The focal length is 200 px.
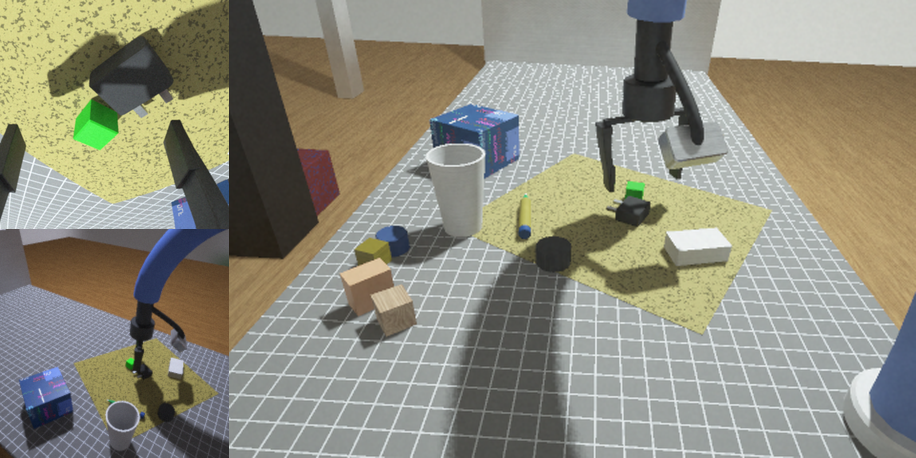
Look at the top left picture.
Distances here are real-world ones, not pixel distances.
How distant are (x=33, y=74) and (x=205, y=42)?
0.406 ft

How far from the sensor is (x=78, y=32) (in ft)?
0.384

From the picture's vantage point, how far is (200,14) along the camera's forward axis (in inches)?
4.36

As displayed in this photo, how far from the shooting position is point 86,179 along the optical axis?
235mm

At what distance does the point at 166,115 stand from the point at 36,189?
0.673ft

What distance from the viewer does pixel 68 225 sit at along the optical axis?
37.6 centimetres

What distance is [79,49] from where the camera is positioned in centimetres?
12.5

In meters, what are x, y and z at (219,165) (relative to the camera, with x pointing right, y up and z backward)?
(0.138, -0.065, -0.233)

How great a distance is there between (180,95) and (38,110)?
11.5 centimetres

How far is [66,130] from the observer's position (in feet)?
0.576

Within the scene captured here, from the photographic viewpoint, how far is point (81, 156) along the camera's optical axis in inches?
7.96

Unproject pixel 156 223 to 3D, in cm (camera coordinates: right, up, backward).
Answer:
(9.4, -22.8, -37.8)

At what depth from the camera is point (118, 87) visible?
0.122m

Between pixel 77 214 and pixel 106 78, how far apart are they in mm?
295

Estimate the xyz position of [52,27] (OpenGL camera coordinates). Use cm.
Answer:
(-3.7, 5.4, -11.3)

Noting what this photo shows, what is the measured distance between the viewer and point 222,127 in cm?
18.3
